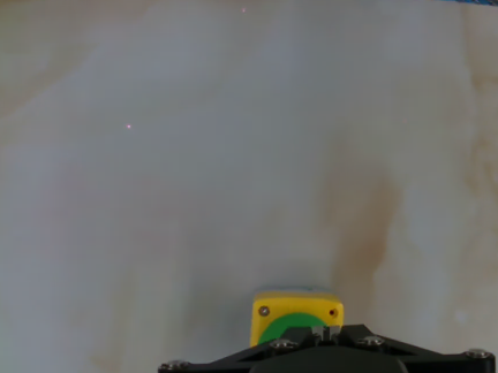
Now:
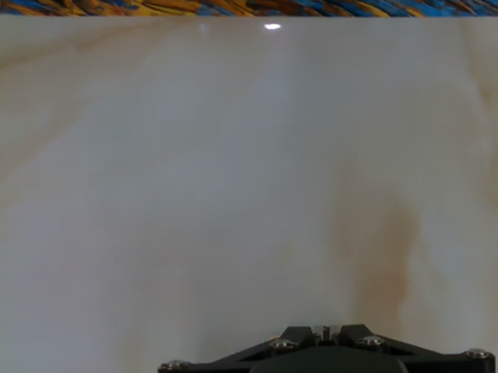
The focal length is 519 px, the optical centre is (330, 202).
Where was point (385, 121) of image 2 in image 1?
[381, 98]
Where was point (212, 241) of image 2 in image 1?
[209, 197]
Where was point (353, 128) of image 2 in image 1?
[350, 102]
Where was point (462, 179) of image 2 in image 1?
[445, 160]
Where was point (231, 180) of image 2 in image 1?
[230, 141]
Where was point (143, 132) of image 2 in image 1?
[147, 85]
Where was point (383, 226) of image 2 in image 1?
[368, 197]
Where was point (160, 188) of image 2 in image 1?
[162, 142]
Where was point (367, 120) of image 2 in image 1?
[364, 95]
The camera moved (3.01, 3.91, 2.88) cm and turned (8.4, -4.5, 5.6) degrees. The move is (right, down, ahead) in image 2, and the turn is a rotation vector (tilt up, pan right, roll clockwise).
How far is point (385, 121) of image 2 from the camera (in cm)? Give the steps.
Match in image 1: (381, 98)
Lens distortion: small
Corrected for the turn = (381, 98) rotated by (-8.4, 4.5, -5.6) degrees = (415, 168)
Disparity in y = 168 - 121 = 47 px
Pixels from centre = 168 - 202 = -34 px
Depth = (focal length * move down - pixels from centre * move ahead) / disparity = (519 * 3.91 - (-34) * 2.88) / 47 = (2029.29 - (-97.92)) / 47 = 2127.21 / 47 = 45.3 cm
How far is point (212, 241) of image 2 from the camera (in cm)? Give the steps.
Match in image 1: (209, 197)
Lens distortion: small
Corrected for the turn = (209, 197) rotated by (-8.4, 4.5, -5.6) degrees = (254, 283)
Disparity in x = 254 - 212 = 42 px
Pixels from centre = 254 - 330 = -76 px
Depth = (focal length * move right - pixels from centre * move ahead) / disparity = (519 * 3.01 - (-76) * 2.88) / 42 = (1562.19 - (-218.88)) / 42 = 1781.07 / 42 = 42.4 cm
